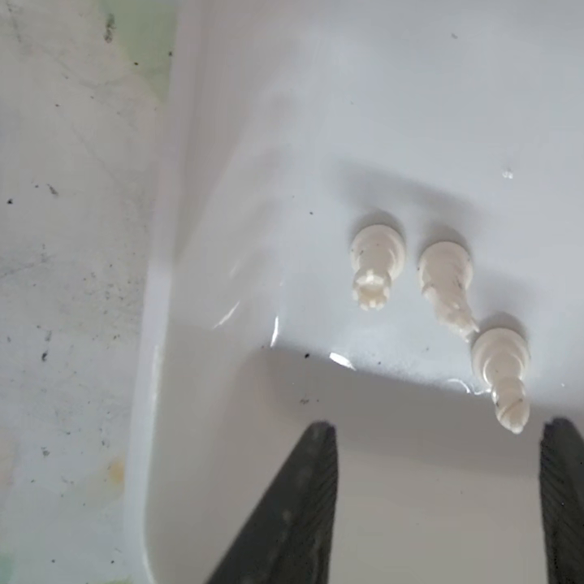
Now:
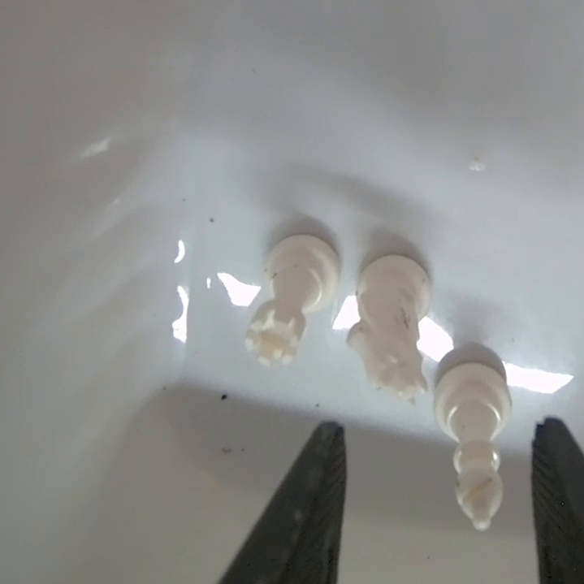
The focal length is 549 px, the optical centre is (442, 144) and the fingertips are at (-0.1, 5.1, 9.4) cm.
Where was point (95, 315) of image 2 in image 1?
[232, 281]
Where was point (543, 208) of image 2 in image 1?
[556, 206]
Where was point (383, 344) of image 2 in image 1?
[447, 297]
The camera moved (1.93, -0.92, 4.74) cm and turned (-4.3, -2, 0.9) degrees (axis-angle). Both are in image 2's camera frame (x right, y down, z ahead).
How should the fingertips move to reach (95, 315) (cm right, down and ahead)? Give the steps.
Same point in image 1: (232, 281)
Lens distortion: small
Without the rotation = (232, 281) rotated by (4.3, 2, -0.9) degrees = (259, 240)
Parallax in x = 259 - 95 = 164 px
Pixels from centre = 259 - 442 = -183 px
Depth = (focal length · move right - pixels from centre · move ahead) / parallax = (549 · 1.93 - (-183) · 4.74) / 164 = (1059.57 - (-867.42)) / 164 = 1926.99 / 164 = 11.7 cm
Right of the camera ≈ -7.4 cm
Down from the camera ≈ 3.5 cm
From the fingertips = (right, down, depth) - fingertips = (-7.4, 3.5, 11.7) - (-0.1, 5.1, 9.4) = (-7.3, -1.6, 2.3) cm
Between the fingers? no
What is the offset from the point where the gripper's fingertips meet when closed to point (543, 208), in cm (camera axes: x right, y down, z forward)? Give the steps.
Same point in image 1: (556, 206)
Lens distortion: small
Without the rotation = (556, 206) rotated by (4.3, 2, -0.9) degrees = (576, 163)
Parallax in y = 163 - 208 = -45 px
Pixels from centre = 163 - 144 = 19 px
Depth = (focal length · move down - pixels from centre · move ahead) / parallax = (549 · (-0.92) - 19 · 4.74) / (-45) = (-505.08 - 90.06) / (-45) = -595.14 / (-45) = 13.2 cm
Right of the camera = (x - centre x) · depth / focal length = (543 - 442) · 13.2 / 549 = 2.4 cm
Down from the camera = (y - centre y) · depth / focal length = (208 - 144) · 13.2 / 549 = 1.5 cm
From the fingertips = (right, down, depth) - fingertips = (2.4, 1.5, 13.2) - (-0.1, 5.1, 9.4) = (2.5, -3.6, 3.8) cm
Between the fingers? no
